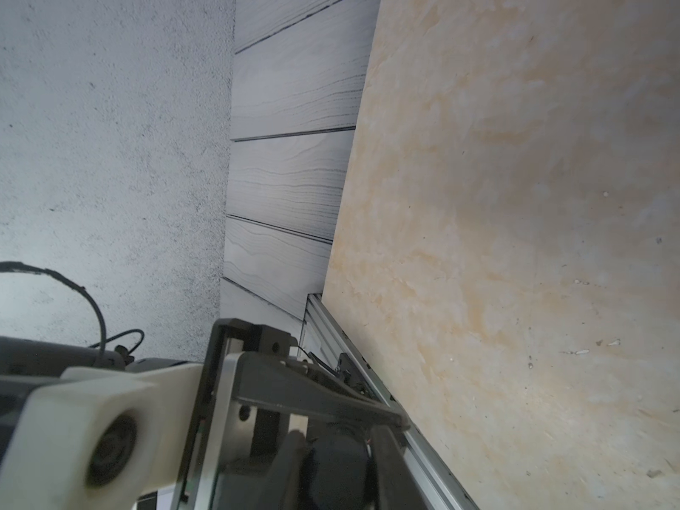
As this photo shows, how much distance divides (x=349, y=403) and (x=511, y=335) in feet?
0.735

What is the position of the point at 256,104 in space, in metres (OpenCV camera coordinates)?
(-0.152, -0.253, 0.532)

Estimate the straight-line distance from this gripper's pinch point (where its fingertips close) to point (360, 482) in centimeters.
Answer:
2.4

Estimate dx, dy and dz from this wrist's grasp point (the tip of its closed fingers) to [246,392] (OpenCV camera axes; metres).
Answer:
(-0.040, 0.000, 0.029)

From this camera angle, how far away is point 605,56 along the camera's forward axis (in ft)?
0.750

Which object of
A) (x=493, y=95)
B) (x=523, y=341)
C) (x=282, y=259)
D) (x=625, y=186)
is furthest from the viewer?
(x=282, y=259)

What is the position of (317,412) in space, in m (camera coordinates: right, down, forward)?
(-0.009, 0.061, 0.114)

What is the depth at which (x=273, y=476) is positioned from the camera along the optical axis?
6.6 cm

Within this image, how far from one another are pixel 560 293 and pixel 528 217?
0.224ft

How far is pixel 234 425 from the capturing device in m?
0.122

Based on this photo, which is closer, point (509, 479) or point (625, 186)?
point (625, 186)

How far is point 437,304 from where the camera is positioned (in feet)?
1.155

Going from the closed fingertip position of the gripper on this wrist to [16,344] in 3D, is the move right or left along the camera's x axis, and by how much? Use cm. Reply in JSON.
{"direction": "left", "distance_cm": 14.0}

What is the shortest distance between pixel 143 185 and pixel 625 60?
63.3cm

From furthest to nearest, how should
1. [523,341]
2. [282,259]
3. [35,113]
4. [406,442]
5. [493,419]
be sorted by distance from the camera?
[282,259]
[35,113]
[406,442]
[493,419]
[523,341]

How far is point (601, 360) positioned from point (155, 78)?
0.640 metres

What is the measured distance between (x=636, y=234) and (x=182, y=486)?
30.6 cm

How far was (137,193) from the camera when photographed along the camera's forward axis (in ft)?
1.686

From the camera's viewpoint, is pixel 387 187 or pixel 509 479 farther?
pixel 387 187

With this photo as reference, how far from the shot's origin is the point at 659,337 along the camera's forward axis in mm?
188

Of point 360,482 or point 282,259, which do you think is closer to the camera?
point 360,482

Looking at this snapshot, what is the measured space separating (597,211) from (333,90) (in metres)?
0.473

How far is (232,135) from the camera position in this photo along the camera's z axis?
0.538 metres

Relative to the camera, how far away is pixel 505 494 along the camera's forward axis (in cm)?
26.5

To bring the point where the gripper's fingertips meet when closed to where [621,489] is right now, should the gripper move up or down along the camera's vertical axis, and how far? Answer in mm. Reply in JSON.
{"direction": "down", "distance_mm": 98}

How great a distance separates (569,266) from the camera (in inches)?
9.30

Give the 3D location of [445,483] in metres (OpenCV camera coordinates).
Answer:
(0.122, 0.247, 0.320)
